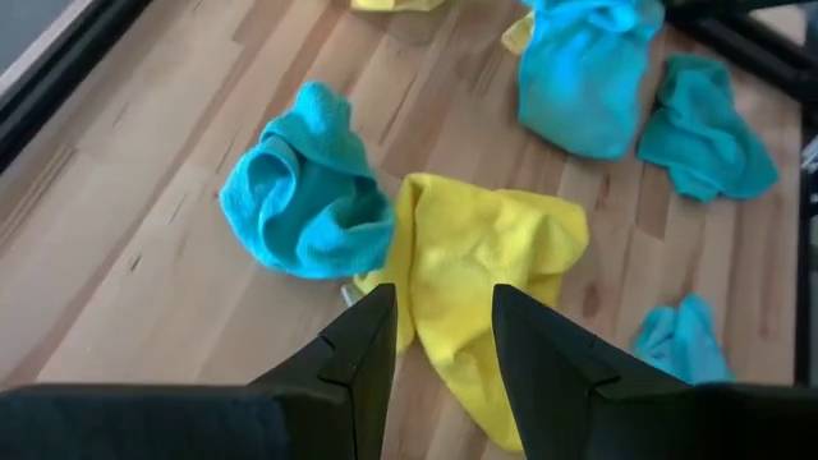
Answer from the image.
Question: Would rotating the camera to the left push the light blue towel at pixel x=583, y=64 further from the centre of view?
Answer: yes

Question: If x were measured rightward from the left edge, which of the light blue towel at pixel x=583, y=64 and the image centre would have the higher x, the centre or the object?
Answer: the object

